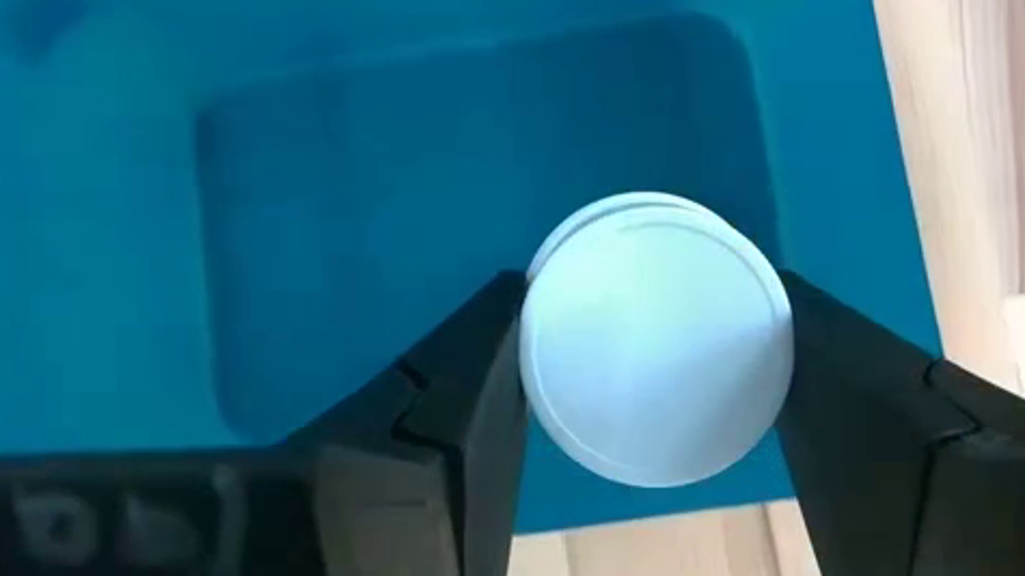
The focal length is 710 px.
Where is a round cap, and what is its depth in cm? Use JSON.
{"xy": [657, 331], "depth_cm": 9.1}
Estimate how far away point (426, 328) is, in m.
0.204
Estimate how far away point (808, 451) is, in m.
0.084
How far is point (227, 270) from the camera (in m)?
0.206
